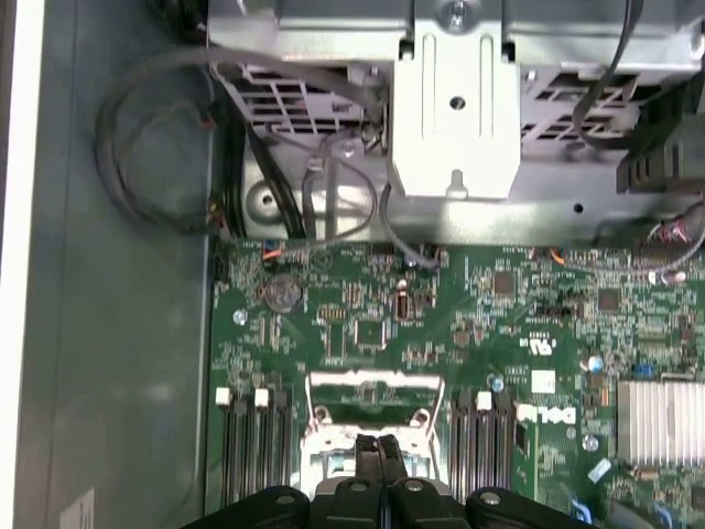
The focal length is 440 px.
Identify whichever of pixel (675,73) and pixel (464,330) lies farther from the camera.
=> pixel (464,330)
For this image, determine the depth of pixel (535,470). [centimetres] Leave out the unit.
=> 20.5
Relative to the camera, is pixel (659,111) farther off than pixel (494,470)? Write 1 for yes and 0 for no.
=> 0
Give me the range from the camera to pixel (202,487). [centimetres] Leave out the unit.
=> 24.0
